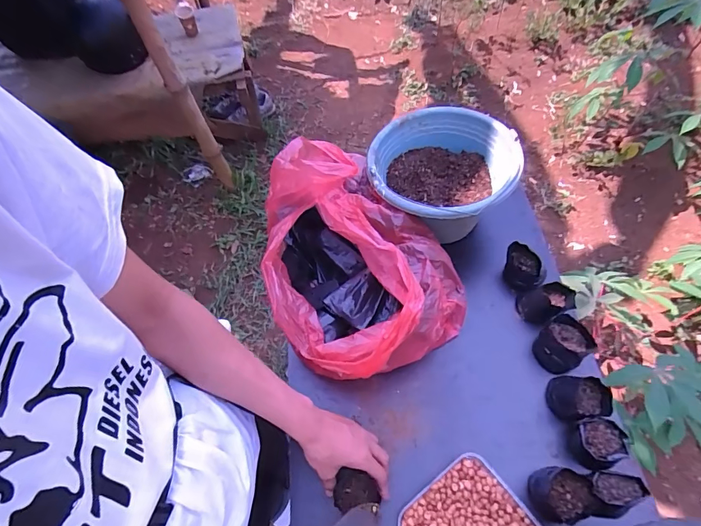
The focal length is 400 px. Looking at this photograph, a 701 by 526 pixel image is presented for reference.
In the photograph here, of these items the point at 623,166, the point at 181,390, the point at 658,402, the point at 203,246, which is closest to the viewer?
the point at 181,390

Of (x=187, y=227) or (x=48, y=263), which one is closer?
(x=48, y=263)

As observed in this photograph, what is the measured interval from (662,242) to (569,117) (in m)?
0.683

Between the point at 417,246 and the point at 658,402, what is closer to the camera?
the point at 417,246

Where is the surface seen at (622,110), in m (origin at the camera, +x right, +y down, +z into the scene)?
(1.337, -0.749, 1.982)

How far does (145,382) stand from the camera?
1.101 feet

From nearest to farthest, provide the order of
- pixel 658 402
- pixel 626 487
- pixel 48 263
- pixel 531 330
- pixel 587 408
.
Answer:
pixel 48 263
pixel 626 487
pixel 587 408
pixel 531 330
pixel 658 402

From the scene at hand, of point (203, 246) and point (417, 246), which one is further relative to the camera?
point (203, 246)

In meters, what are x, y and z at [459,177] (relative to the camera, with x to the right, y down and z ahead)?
(0.207, -0.164, 0.770)

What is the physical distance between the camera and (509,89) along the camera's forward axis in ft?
7.372

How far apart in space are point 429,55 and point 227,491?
2.641 meters

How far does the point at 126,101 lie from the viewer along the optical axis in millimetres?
1569

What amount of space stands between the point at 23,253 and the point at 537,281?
0.688 metres

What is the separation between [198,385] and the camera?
1.432ft

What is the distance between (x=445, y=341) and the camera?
2.269ft

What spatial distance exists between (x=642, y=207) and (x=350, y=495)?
1872 millimetres

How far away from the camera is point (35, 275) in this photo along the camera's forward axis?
24.5cm

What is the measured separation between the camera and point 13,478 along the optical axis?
21.7 cm

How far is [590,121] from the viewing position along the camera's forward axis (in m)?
1.836

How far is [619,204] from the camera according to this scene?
1.791 meters

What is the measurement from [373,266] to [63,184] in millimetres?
432

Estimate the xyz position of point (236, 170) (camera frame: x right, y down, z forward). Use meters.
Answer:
(-0.502, -0.408, 1.782)

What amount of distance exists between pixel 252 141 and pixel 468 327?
5.070ft
